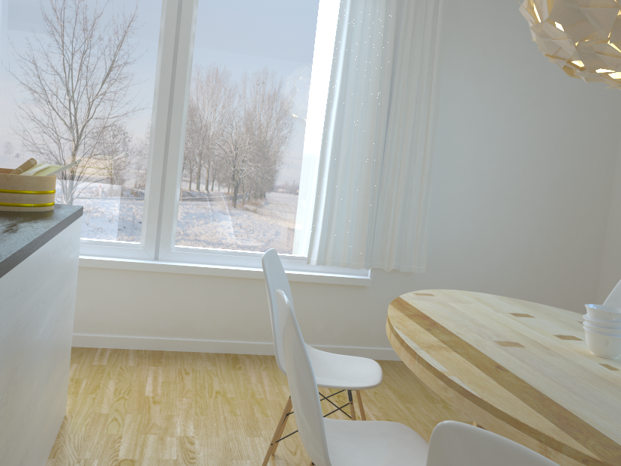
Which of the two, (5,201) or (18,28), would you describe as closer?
(5,201)

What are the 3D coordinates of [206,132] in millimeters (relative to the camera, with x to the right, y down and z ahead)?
(-644, -625, 4114)

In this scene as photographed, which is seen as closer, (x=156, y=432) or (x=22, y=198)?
(x=22, y=198)

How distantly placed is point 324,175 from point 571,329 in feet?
6.52

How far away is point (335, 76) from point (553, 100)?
154 centimetres

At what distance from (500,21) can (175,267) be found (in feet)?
8.62

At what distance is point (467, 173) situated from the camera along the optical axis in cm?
439

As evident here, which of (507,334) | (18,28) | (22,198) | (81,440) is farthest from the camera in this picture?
(18,28)

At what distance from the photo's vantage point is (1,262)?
1.56 meters

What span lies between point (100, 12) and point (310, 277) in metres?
2.04

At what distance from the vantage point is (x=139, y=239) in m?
4.12

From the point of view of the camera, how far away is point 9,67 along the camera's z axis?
384 cm

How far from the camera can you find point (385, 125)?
4142 millimetres

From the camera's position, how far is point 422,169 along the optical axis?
427cm

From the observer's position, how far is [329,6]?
13.7 ft

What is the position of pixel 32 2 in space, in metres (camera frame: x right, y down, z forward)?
(-1.61, -1.33, 3.82)

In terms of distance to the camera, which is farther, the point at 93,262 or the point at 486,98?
the point at 486,98

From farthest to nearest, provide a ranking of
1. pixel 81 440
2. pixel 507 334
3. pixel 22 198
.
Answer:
1. pixel 81 440
2. pixel 22 198
3. pixel 507 334

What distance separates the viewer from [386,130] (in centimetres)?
419

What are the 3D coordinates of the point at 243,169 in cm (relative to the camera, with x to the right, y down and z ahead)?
(-42, -40, 419)

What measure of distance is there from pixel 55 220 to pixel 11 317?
699mm

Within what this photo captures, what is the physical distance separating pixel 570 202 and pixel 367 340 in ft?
5.59

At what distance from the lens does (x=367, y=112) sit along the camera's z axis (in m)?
4.12
